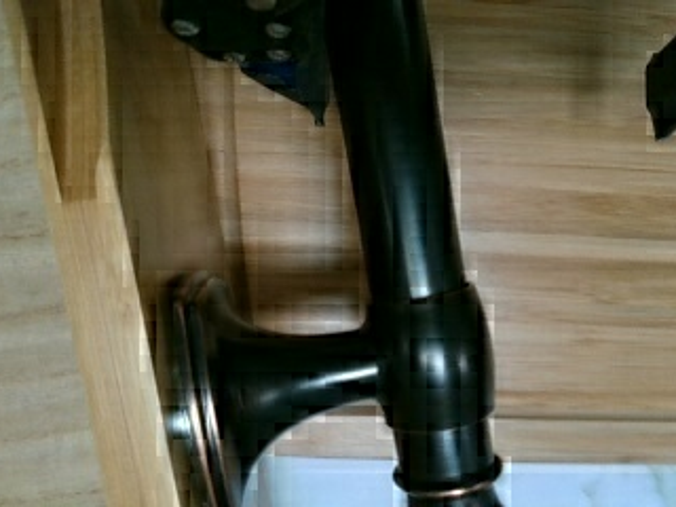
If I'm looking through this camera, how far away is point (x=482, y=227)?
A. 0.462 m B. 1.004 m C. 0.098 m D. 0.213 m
D
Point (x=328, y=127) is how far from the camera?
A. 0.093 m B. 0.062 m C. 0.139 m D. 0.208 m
D
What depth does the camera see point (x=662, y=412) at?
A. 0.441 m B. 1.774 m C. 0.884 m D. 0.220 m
D
